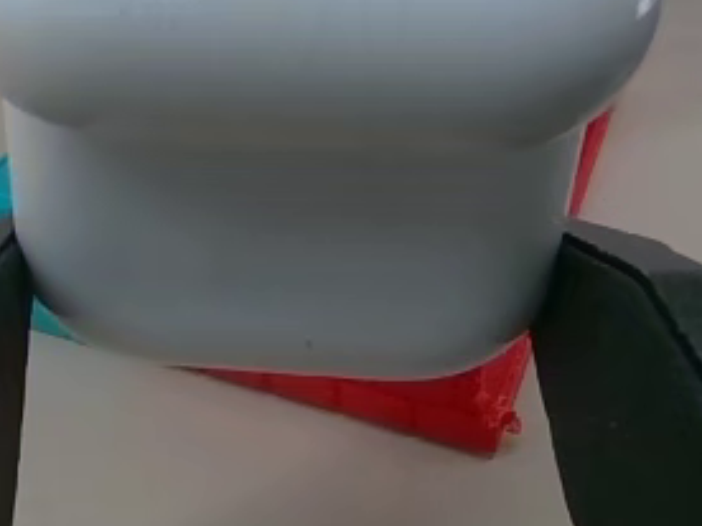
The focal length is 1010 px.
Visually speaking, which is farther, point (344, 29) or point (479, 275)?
point (479, 275)

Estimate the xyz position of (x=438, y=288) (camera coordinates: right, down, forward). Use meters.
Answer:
(0.007, 0.002, 0.090)

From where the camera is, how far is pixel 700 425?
0.236 feet

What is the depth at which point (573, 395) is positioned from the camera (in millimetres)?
93

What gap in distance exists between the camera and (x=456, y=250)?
8.8 centimetres

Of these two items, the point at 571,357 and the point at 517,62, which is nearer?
the point at 517,62

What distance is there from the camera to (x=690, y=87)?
0.280 metres

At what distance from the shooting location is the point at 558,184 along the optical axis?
0.089 metres

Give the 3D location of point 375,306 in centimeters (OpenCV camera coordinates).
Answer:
(0.2, 0.4, 9.1)

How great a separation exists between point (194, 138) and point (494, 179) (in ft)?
0.084

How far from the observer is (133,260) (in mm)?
87

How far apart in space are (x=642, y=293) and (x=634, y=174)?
171 mm

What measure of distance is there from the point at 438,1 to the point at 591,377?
0.122 ft

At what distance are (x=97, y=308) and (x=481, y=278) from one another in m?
0.034

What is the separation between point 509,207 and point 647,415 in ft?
0.065

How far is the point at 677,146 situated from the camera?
0.256 metres

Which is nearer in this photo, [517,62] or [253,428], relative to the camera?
[517,62]

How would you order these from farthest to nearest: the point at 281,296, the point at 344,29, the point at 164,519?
the point at 164,519 → the point at 281,296 → the point at 344,29

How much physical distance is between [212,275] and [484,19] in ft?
0.110

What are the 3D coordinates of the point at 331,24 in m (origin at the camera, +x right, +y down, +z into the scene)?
(-0.001, -0.016, 0.068)

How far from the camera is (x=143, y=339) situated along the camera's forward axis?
92mm

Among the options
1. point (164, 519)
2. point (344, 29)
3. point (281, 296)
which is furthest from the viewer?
point (164, 519)

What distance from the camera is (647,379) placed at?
8.0 centimetres
